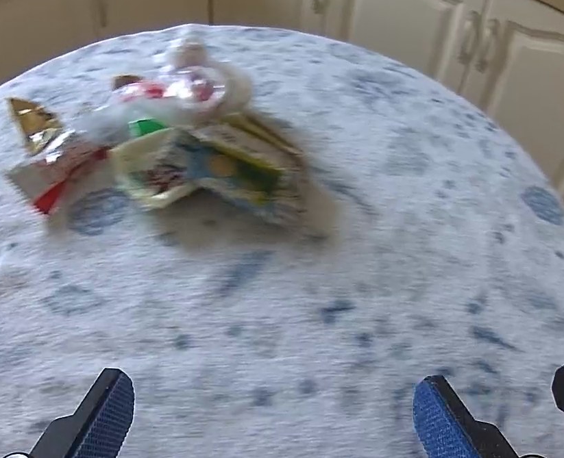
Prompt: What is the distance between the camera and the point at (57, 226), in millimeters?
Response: 254 mm.

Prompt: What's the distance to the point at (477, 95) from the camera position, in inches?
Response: 37.0 in.

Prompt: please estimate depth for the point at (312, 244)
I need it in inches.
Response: 10.5 in.

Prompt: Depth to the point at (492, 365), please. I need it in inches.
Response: 8.4 in.

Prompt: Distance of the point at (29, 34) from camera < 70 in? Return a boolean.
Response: True

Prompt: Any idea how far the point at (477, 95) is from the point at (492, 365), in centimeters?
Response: 90.6 cm.

